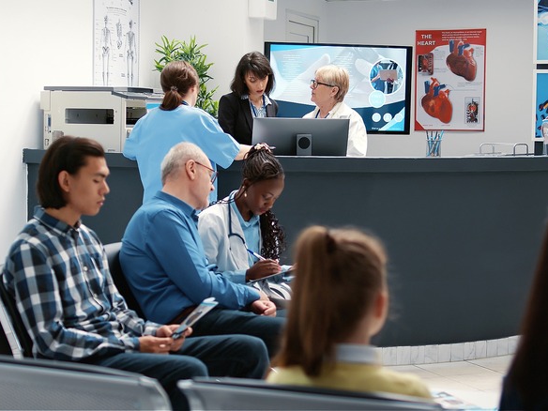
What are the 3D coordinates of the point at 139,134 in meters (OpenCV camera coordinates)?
(-0.71, -0.37, 4.70)

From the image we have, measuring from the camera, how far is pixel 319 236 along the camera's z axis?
162 centimetres

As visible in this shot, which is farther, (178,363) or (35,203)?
(35,203)

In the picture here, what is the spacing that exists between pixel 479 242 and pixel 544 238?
3515 millimetres

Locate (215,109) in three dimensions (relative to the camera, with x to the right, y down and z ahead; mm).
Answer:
(-450, -738, 6905)

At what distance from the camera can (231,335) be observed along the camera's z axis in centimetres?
291

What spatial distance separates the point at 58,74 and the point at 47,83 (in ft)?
0.52

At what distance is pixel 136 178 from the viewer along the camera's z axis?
16.3ft

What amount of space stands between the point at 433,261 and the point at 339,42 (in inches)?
214

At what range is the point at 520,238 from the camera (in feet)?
16.7

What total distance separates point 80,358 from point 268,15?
5319 millimetres

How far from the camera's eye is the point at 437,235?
4918 mm

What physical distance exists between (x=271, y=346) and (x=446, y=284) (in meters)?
2.01

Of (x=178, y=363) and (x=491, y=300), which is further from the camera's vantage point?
(x=491, y=300)

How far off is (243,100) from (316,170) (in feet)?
2.43

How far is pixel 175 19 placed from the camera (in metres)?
7.22

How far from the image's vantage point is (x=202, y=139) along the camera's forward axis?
179 inches

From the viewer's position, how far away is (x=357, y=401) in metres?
1.32

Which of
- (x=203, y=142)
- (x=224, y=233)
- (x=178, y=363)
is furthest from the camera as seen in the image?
(x=203, y=142)

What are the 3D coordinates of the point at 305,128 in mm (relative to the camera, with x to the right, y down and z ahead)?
(171, -421, 4908)

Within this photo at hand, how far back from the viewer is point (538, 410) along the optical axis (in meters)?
1.52

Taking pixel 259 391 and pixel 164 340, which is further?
pixel 164 340

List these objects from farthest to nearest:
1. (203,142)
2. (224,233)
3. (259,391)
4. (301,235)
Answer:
(203,142)
(224,233)
(301,235)
(259,391)
